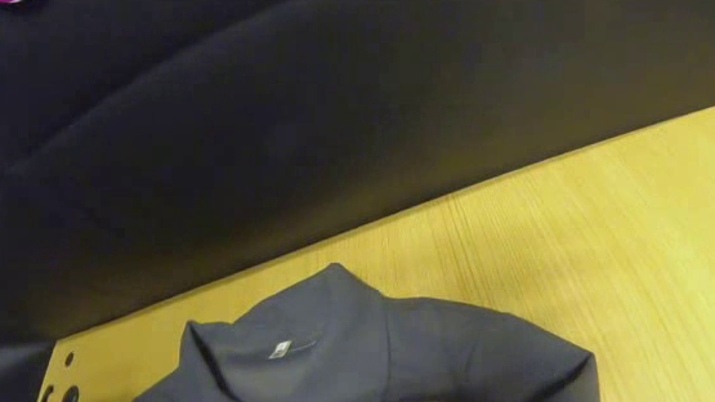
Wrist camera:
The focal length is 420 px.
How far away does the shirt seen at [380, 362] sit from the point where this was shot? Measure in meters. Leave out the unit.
0.263
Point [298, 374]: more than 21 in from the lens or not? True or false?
False.
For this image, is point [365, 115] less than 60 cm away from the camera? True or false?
True.
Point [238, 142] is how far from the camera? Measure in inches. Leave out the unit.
10.1
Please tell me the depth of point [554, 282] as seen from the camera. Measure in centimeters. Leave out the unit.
25.8
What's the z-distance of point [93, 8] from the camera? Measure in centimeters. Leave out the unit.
15.2
